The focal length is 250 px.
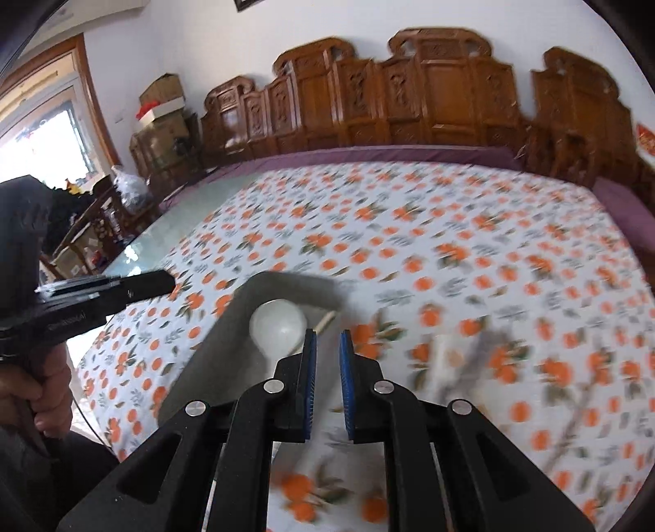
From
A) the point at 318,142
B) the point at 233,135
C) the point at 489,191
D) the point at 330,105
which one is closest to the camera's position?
the point at 489,191

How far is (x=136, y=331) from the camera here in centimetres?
34.3

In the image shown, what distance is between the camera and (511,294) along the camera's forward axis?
0.783 ft

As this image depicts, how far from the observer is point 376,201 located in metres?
0.461

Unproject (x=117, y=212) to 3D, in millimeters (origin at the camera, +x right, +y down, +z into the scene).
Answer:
(-1472, -452, 1283)

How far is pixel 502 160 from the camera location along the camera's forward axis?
30.37 inches

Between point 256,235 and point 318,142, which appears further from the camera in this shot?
point 318,142

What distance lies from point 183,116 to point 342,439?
95.38 inches

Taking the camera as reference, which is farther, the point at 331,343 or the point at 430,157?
the point at 430,157

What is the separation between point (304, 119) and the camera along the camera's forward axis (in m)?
1.262

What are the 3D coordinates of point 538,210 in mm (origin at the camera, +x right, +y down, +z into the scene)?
(397, -123, 336)

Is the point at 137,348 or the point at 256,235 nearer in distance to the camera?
the point at 137,348

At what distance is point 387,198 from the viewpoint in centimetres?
46.1

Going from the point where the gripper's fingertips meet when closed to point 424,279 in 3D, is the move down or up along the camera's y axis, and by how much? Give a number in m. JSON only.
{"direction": "up", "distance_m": 0.032}

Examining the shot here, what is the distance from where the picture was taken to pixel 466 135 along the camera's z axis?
0.921 metres

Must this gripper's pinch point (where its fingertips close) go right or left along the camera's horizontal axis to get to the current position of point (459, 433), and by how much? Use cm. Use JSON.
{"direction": "right", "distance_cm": 3.7}

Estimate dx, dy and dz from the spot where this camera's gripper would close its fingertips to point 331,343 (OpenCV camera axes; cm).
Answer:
(0.5, 3.4, 12.8)

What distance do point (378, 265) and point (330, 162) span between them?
2.954 feet

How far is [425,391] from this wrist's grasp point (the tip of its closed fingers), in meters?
0.127

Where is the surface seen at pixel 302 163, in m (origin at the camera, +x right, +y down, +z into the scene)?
(-0.119, -0.561, 1.164)

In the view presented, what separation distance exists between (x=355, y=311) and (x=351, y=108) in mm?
1253

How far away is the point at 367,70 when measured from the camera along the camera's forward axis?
3.157 feet

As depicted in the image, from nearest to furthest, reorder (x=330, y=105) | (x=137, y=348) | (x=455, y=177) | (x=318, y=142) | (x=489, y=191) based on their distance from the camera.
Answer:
(x=137, y=348) < (x=489, y=191) < (x=455, y=177) < (x=330, y=105) < (x=318, y=142)

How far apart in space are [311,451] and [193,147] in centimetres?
210.6

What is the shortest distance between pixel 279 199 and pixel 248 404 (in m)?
0.559

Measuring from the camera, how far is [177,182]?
155.8 cm

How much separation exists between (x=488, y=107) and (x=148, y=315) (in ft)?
4.722
